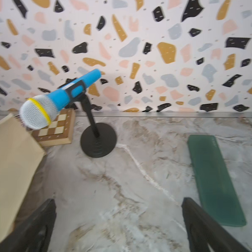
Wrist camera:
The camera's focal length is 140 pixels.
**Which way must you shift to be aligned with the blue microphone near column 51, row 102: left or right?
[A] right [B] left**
[B] left

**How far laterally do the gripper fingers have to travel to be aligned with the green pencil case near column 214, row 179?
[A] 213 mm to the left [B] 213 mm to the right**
[B] 213 mm to the right

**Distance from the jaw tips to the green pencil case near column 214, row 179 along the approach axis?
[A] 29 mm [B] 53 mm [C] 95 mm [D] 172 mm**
[D] 172 mm

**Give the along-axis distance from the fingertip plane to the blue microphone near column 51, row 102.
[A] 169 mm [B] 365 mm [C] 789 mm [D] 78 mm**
[A] 169 mm

